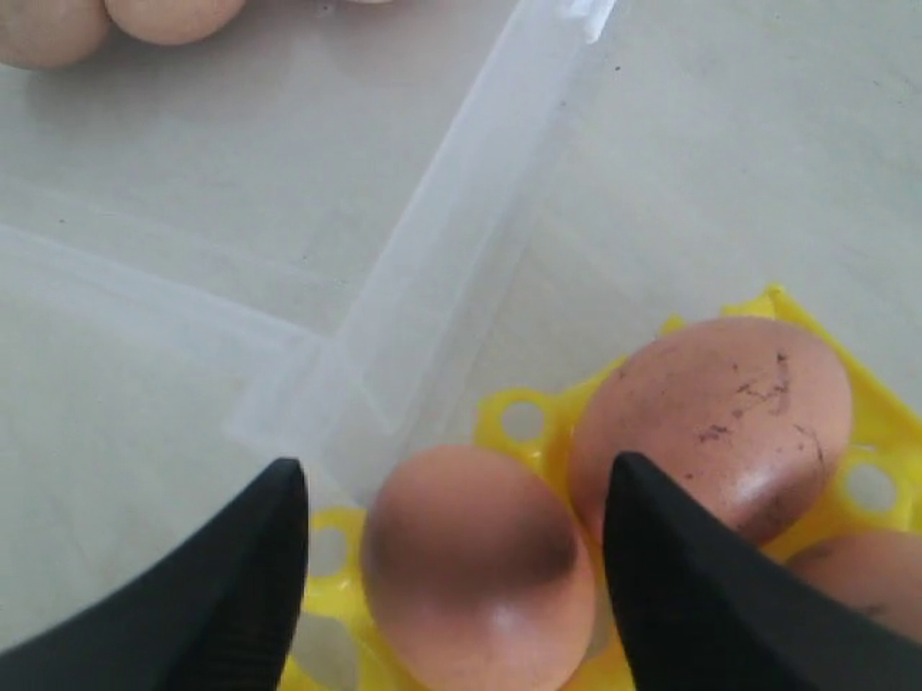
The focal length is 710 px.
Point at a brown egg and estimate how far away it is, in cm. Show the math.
Location: (479, 579)
Endpoints: (363, 568), (589, 568)
Apparent span = 589 - 363 = 226 px
Actual span: about 4.3 cm
Depth = focal length * actual span / apparent span = 710 * 4.3 / 226 = 13.5 cm
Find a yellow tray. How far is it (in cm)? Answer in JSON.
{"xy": [885, 449], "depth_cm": 16.9}
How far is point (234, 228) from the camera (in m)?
0.24
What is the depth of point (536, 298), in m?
0.22
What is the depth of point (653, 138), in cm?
24.5
